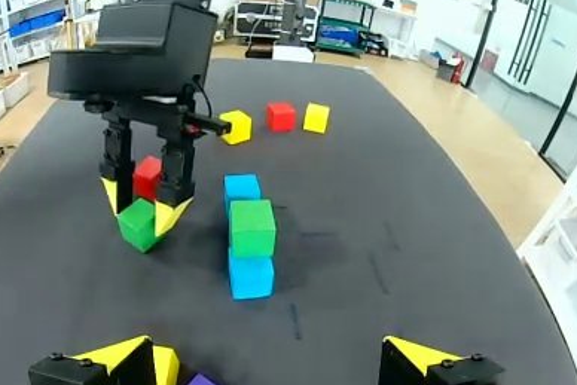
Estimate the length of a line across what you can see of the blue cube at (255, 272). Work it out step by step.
Physical span ~ 3.1 cm
Edges: (229, 274), (272, 271)
Span in the image = sqrt((272 - 229)**2 + (274 - 271)**2) = 43 px
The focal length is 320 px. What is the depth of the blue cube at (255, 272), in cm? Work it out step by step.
Depth = focal length * physical span / span in the image = 320 * 3.1 / 43 = 23.1 cm
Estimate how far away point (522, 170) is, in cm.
209.5
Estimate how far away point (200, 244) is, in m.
0.272
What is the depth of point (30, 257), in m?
0.233
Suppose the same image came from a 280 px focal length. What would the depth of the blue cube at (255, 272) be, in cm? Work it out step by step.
Depth = focal length * physical span / span in the image = 280 * 3.1 / 43 = 20.2 cm
